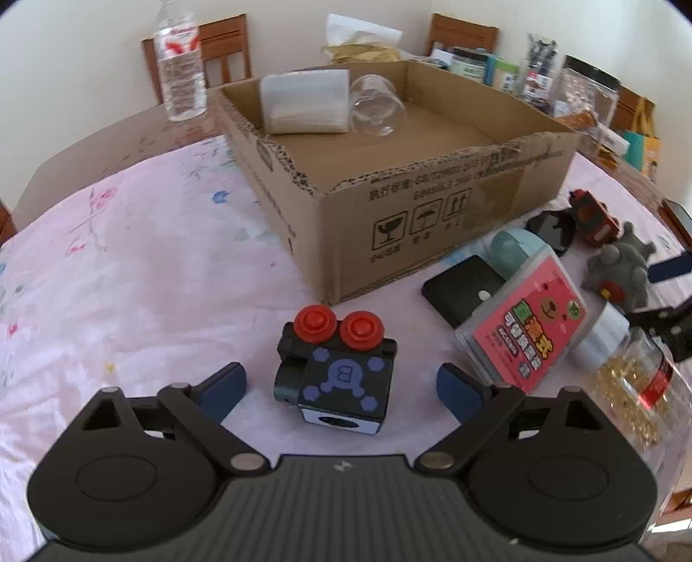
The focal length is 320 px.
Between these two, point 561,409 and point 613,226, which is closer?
point 561,409

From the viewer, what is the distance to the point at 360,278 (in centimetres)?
17.1

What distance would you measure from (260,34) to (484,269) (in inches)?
50.23

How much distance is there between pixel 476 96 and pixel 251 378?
33.7 cm

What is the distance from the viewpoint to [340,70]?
256 millimetres

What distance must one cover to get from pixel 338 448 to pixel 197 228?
0.181 meters

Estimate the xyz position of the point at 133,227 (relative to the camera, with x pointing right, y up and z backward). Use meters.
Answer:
(-0.171, 0.051, -0.221)

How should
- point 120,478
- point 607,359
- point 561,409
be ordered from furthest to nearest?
1. point 607,359
2. point 561,409
3. point 120,478

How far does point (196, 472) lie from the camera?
0.171 ft

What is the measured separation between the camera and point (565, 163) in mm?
208

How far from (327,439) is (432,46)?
5.551ft

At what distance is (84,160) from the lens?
339mm

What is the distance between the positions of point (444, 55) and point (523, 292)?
1.481m

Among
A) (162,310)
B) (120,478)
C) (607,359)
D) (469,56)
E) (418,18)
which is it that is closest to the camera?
(120,478)

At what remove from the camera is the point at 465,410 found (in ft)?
0.369

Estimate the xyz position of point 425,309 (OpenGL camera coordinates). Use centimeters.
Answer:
(4.7, -1.1, -17.8)

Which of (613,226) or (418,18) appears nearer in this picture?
(613,226)

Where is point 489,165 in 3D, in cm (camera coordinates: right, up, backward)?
(8.3, 7.0, -15.9)

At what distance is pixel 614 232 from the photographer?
19.1 cm

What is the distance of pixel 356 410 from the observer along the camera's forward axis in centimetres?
11.7

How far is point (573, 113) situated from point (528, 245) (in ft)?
1.238

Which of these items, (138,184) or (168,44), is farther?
(168,44)

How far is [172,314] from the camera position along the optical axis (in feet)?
0.557
